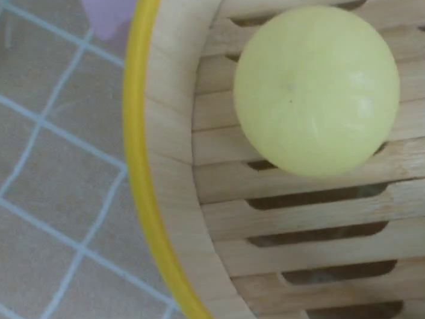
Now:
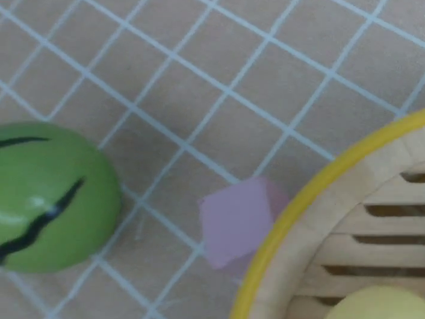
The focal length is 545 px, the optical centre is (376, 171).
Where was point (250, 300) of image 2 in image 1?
[145, 41]
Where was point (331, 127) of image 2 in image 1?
out of view
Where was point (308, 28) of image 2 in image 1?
out of view
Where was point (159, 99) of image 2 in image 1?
out of view
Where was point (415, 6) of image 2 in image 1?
out of view
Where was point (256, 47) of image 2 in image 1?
out of view
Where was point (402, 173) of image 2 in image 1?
out of view
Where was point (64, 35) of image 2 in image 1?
out of view
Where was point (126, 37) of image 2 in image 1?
out of view
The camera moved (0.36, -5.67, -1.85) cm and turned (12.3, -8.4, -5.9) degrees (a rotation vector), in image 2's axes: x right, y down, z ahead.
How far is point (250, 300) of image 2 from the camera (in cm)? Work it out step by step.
Same point in image 1: (145, 41)
Lens distortion: small
With the camera's turn undone = (145, 41) rotated by (-12.3, 8.4, 5.9) degrees = (247, 146)
Shift in y = 146 - 300 = -154 px
Pixels from centre = 146 - 171 = -25 px
Depth = (focal length * move down - pixels from centre * move ahead) / shift = (545 * (-5.67) - (-25) * (-1.85)) / (-154) = (-3090.15 - 46.25) / (-154) = -3136.4 / (-154) = 20.4 cm
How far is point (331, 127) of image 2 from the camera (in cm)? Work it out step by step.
Same point in image 1: out of view, so can't triangulate
Estimated depth ~ 30.9 cm
